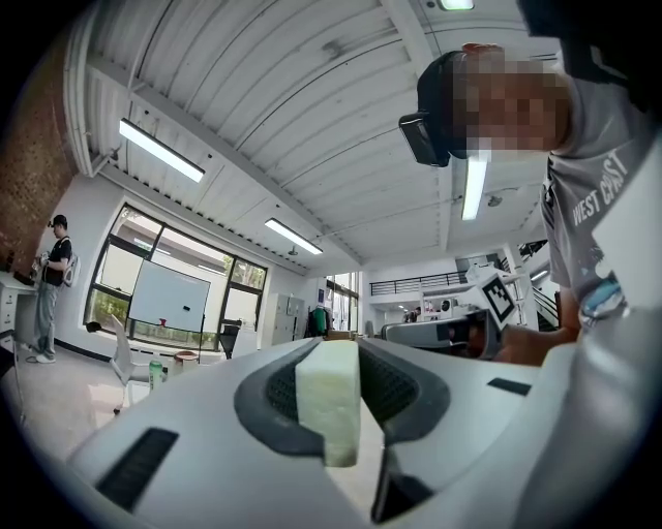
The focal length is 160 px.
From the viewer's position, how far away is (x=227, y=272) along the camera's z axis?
330.2 centimetres

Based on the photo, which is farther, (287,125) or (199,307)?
(199,307)

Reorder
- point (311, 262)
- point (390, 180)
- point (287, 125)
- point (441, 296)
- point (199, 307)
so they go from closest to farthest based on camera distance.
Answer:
point (287, 125) → point (390, 180) → point (199, 307) → point (441, 296) → point (311, 262)

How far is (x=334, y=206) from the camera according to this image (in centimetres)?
231.5

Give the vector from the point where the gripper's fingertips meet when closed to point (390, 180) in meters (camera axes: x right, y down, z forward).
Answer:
(0.728, -1.122, 1.682)

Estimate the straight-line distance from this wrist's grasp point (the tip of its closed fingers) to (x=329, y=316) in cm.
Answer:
501.0

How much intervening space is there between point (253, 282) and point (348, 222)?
2888 mm

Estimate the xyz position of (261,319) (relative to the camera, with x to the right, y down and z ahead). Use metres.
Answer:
(-1.814, 1.427, 3.638)

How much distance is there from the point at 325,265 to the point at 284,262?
46.80 inches

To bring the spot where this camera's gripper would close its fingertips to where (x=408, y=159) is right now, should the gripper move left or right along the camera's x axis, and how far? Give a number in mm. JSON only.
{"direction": "right", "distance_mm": 850}

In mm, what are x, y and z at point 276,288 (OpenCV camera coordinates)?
(-1531, 687, 4103)

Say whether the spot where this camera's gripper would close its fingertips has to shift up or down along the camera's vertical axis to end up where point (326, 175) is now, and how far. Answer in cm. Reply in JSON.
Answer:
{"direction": "up", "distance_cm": 115.8}

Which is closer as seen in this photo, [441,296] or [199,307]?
[199,307]

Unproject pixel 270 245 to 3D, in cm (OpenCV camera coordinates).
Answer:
(-152.8, -45.1, 367.0)

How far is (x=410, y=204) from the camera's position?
2.146m

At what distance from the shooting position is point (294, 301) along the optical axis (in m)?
3.949

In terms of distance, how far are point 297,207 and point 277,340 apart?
2958 millimetres

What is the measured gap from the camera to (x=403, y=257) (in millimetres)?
3537

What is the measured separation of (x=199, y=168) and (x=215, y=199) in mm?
1082

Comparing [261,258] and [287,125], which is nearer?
[287,125]

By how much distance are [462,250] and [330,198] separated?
297.3 cm

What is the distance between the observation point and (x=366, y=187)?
194.5 centimetres

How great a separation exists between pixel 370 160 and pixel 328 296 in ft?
15.285

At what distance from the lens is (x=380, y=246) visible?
343.2 cm

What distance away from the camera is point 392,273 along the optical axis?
229.79 inches

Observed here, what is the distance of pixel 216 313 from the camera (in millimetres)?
2906

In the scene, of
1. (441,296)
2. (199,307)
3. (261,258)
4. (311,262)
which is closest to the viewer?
(199,307)
